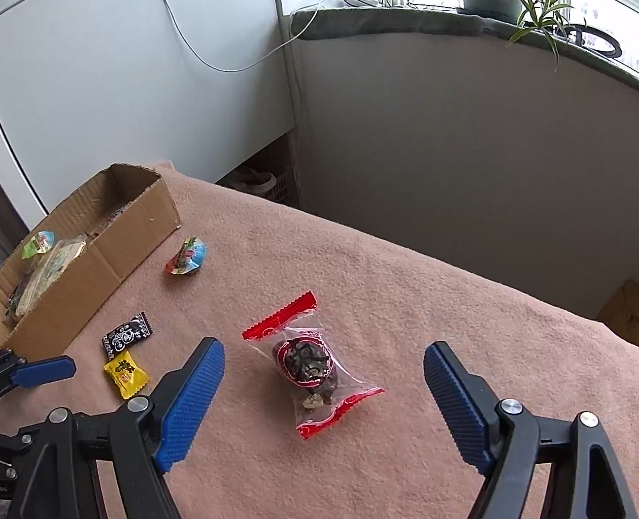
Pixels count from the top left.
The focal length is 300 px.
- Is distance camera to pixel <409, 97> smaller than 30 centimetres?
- No
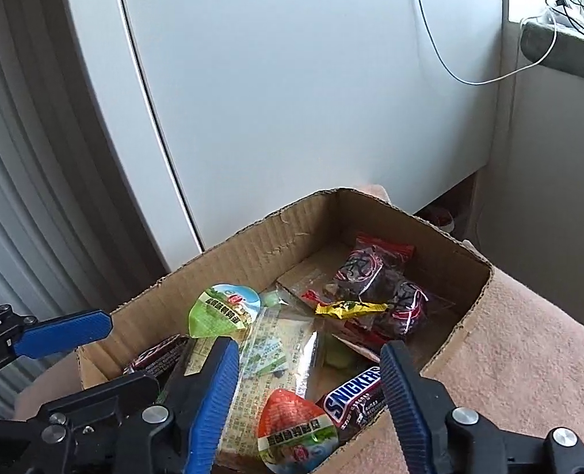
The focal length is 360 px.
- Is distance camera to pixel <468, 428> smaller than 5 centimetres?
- No
